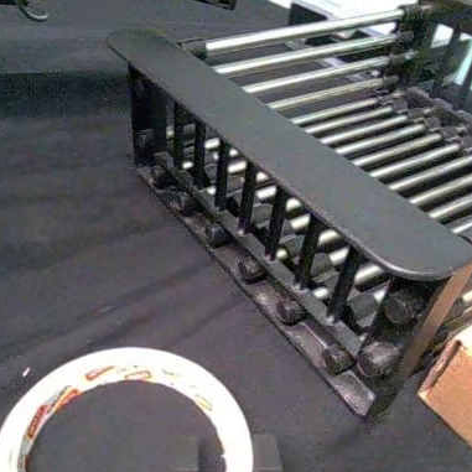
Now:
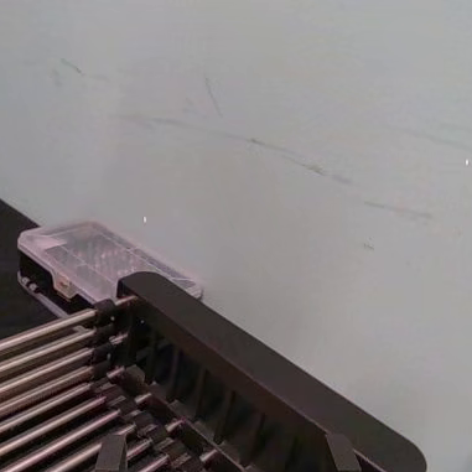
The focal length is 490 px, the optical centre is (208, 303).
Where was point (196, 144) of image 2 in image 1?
out of view
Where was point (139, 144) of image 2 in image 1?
out of view
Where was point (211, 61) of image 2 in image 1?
out of view
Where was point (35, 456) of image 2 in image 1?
[348, 133]
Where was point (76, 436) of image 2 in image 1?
[377, 126]
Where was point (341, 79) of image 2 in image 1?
out of view
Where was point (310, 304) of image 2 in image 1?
out of view
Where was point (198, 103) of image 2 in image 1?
out of view
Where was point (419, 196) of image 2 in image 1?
out of view
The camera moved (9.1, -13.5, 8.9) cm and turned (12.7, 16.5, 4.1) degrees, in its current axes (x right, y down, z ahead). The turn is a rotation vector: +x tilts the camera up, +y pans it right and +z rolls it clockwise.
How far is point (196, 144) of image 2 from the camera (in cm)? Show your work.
Match in image 1: out of view, so can't triangulate
Depth ≈ 39.2 cm
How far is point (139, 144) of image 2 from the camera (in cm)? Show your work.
Match in image 1: out of view, so can't triangulate
Depth ≈ 43.8 cm
